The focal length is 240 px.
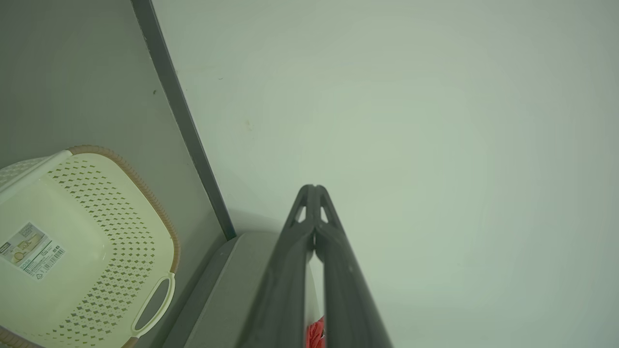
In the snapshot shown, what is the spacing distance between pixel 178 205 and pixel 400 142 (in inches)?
25.83

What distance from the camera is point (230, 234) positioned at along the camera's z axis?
2.828 feet

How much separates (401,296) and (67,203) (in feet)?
3.406

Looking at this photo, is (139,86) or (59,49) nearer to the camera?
(59,49)

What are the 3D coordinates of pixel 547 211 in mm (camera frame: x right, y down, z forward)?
(683, 77, 649)

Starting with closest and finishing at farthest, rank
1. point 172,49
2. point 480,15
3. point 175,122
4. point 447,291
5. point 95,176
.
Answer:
point 95,176
point 480,15
point 172,49
point 175,122
point 447,291

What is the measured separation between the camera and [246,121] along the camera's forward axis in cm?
63.3

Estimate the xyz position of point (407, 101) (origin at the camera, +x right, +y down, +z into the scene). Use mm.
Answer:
(234, -201, 564)

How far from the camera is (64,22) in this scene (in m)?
0.392

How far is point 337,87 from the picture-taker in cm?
56.8

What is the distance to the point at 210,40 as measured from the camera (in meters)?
0.538

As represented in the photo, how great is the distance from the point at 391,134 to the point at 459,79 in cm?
18.8

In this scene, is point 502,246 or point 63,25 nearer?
point 63,25

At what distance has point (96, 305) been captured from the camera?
16.26 inches

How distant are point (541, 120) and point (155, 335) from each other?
42.96 inches

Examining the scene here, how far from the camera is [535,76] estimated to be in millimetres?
493

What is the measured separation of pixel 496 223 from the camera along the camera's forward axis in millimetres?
702

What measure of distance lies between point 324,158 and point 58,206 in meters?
0.562

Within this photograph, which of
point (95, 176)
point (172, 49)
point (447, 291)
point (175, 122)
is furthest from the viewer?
point (447, 291)

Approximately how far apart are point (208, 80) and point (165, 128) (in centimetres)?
18.9

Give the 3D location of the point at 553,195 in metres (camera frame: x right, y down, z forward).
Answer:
(0.674, 0.030, 0.622)

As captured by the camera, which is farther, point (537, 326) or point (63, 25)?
point (537, 326)

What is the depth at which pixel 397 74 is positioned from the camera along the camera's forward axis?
537 millimetres
